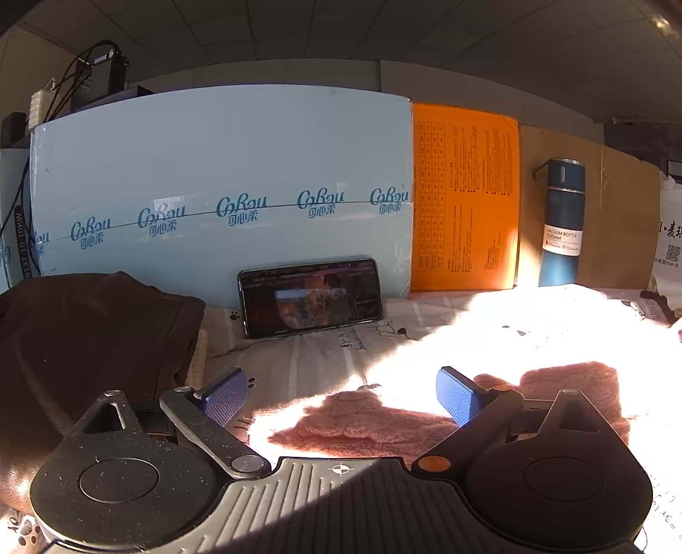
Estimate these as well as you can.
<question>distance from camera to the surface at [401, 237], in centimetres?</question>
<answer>I'd estimate 38.7 centimetres.</answer>
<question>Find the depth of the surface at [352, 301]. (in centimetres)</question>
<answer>The depth is 36.0 centimetres.</answer>
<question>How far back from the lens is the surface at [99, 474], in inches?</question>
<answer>Approximately 1.7 inches.</answer>
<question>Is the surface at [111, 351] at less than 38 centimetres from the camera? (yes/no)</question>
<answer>yes</answer>
